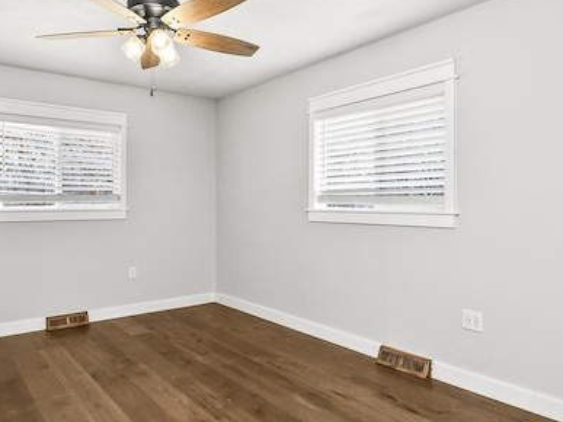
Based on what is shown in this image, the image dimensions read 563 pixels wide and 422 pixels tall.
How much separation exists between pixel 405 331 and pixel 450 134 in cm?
144

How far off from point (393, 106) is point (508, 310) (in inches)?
63.0

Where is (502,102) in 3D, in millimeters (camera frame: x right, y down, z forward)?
(1331, -662, 2813)

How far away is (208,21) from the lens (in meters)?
2.93

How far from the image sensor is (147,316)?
14.3 feet

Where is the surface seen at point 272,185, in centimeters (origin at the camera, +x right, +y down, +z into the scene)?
(-12, -26, 442)

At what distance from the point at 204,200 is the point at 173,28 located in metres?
2.91

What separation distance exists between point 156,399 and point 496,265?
2.27 metres

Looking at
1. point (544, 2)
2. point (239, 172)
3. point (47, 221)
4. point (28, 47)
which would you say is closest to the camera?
point (544, 2)

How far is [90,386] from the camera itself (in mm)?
2647

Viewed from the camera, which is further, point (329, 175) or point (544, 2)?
point (329, 175)

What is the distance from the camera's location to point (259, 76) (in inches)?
167

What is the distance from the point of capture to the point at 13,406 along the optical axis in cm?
232

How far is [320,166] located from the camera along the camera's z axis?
3.93 meters

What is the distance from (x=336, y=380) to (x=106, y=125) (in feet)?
10.7

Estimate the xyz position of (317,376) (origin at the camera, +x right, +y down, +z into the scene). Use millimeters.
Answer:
(239, 1167, 3015)

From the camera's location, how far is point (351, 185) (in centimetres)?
367

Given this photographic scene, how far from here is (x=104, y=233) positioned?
13.9ft

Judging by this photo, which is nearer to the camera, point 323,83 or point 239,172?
point 323,83

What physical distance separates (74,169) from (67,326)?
1555 mm

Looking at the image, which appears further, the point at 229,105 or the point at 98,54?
the point at 229,105

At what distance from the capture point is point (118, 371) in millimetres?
2898

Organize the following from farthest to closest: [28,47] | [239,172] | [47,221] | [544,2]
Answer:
[239,172], [47,221], [28,47], [544,2]
